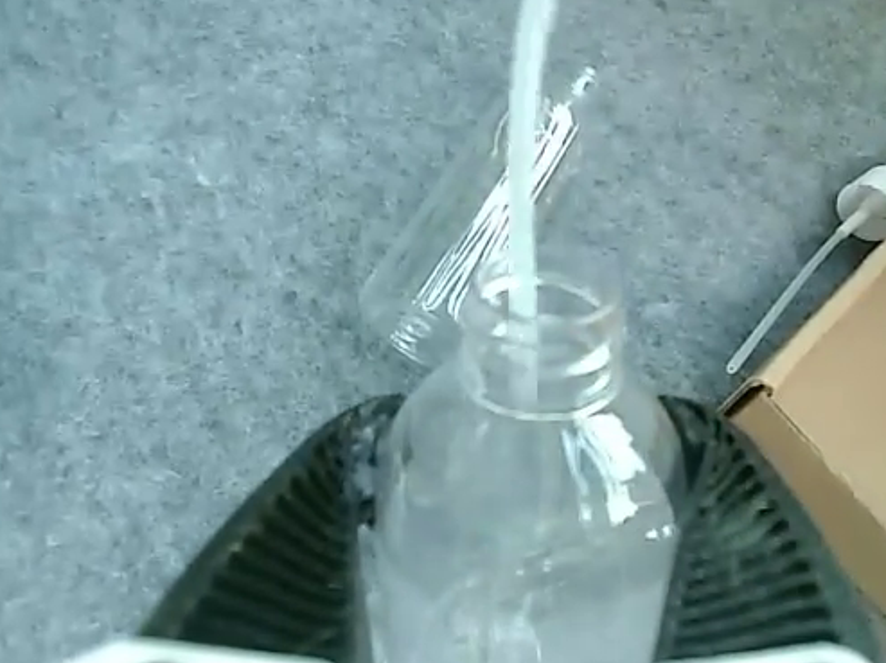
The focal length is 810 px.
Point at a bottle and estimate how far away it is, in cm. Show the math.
Pixel: (523, 541)
Opposite edges: (379, 469), (683, 483)
Span in pixels = sqrt((683 - 379)^2 + (483 - 469)^2) = 304 px
Real span: about 4.0 cm
Distance = focal length * real span / span in pixels = 810 * 4.0 / 304 = 10.7 cm
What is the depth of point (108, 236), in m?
0.25
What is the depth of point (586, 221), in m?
0.28
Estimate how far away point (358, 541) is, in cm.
9.8
